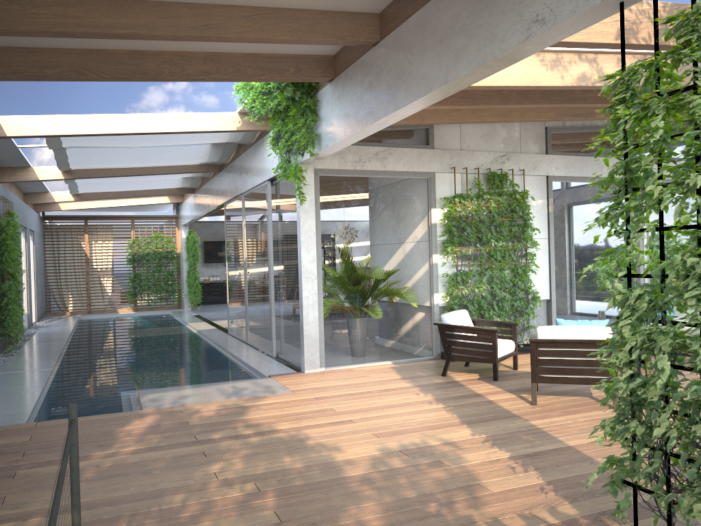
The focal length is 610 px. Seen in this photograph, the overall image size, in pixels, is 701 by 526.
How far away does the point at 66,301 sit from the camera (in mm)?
19394

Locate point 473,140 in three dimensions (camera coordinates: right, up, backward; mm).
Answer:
(1799, 1789, -8887)

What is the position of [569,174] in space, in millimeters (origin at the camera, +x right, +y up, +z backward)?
(3436, 1388, -9506)

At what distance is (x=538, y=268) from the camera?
9.15 metres

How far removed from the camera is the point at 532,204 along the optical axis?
9279 mm

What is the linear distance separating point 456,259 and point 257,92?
3.60 m

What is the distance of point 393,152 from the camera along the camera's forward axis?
8357 millimetres

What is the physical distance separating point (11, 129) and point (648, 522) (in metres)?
8.06

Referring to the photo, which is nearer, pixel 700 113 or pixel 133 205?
pixel 700 113

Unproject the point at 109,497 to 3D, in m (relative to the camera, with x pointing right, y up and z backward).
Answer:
(-1.51, -1.47, -3.81)

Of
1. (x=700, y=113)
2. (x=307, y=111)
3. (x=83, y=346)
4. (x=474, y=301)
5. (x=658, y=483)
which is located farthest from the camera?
(x=83, y=346)

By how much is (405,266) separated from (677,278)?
5738 mm

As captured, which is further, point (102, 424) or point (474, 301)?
point (474, 301)

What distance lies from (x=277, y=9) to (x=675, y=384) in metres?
4.16

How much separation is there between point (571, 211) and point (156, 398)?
22.1 feet

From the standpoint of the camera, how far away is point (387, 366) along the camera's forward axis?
26.7 feet

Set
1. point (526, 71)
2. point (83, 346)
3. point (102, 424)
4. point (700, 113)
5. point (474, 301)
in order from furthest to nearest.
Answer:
point (83, 346)
point (474, 301)
point (526, 71)
point (102, 424)
point (700, 113)

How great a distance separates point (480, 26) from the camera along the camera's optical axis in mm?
4026

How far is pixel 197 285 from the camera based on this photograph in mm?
18276

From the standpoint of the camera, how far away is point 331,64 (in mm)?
6593

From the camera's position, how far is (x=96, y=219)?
19435mm

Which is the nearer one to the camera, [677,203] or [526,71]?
[677,203]

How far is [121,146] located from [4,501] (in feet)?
22.3
